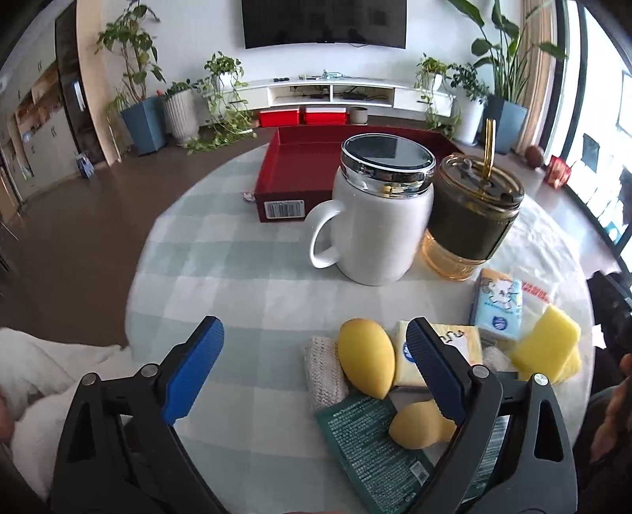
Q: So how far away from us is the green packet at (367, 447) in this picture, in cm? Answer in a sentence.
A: The green packet at (367, 447) is at a depth of 11.0 centimeters.
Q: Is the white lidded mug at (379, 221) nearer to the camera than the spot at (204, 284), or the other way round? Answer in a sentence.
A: Depth-wise, of the spot at (204, 284) and the white lidded mug at (379, 221), the nearer is the white lidded mug at (379, 221).
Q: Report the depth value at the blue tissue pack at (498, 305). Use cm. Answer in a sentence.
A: The distance from the camera to the blue tissue pack at (498, 305) is 16.1 centimeters.
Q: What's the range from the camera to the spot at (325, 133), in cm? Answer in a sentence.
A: From the lens, the spot at (325, 133) is about 42.1 centimeters away.
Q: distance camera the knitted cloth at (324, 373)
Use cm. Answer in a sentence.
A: In this image, the depth of the knitted cloth at (324, 373) is roughly 14.8 centimeters.
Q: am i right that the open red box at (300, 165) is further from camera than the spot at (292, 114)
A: no
